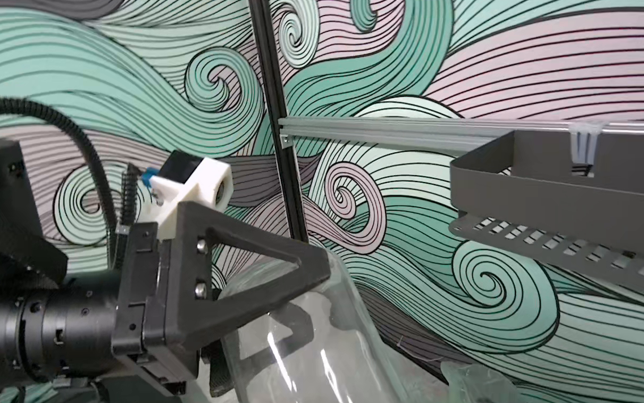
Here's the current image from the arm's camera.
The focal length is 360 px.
From the viewpoint of this photo, the spot at <400, 262> is 64cm away.
The range from the camera to the spot at <430, 148> is 53cm.
In this image, the depth of the spot at <201, 57> is roughly 66cm.
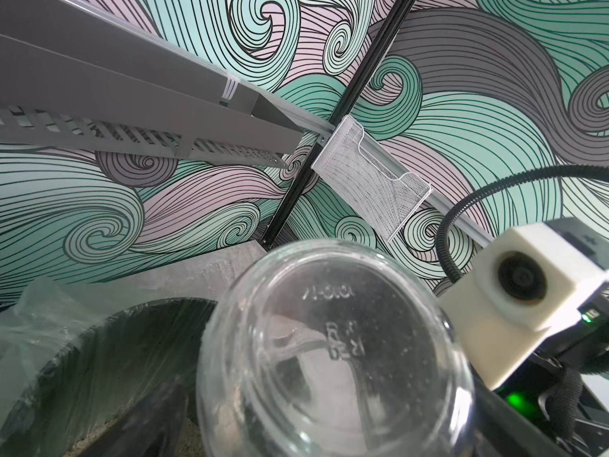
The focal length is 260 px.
From the viewpoint of this photo, the spot at <425, 96> is 63cm away.
The range from the camera to the spot at <9, 120> is 18cm.
In this image, the depth of the spot at <101, 431> is roughly 29cm.
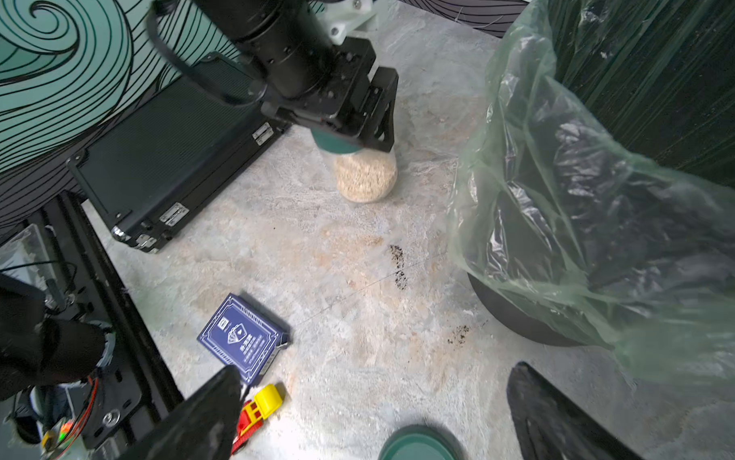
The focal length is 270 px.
From the viewpoint of this photo, the liner near <562, 172> is 11cm away.
The range from the camera to the blue card box near <243, 340> is 31cm.
In this image, the depth of the spot at <108, 164> is roughly 41cm.
